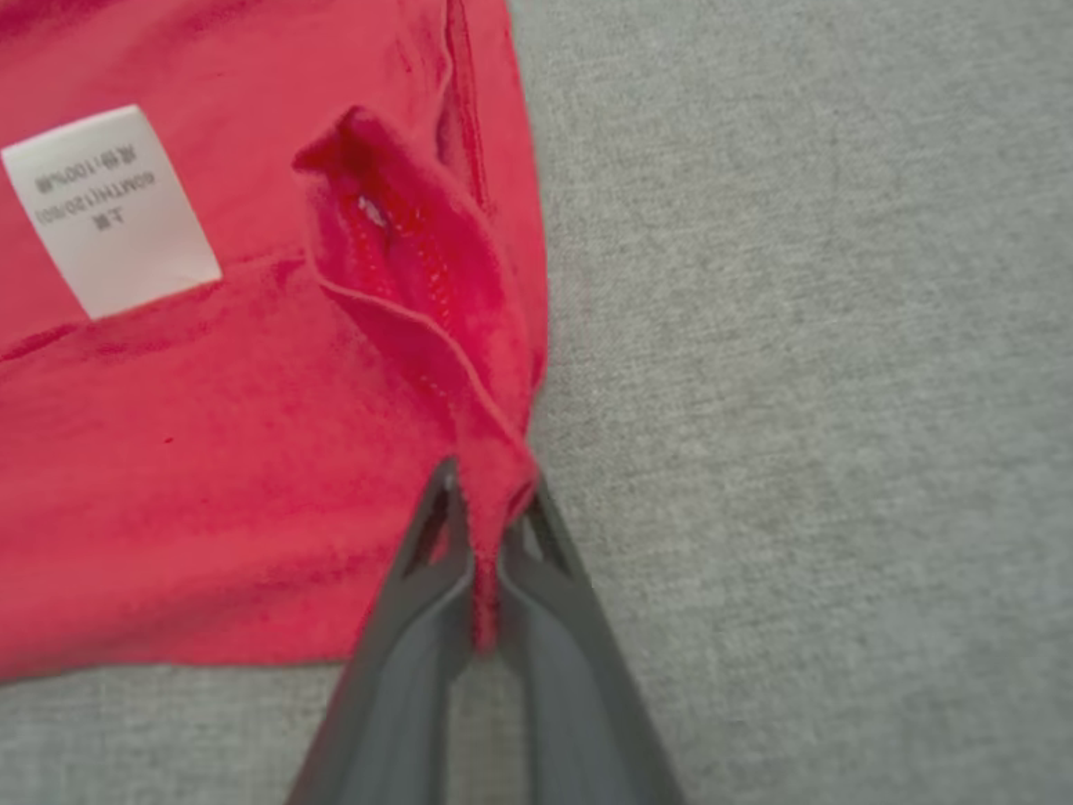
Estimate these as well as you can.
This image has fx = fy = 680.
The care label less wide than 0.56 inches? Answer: nope
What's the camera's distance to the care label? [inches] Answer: 4.7 inches
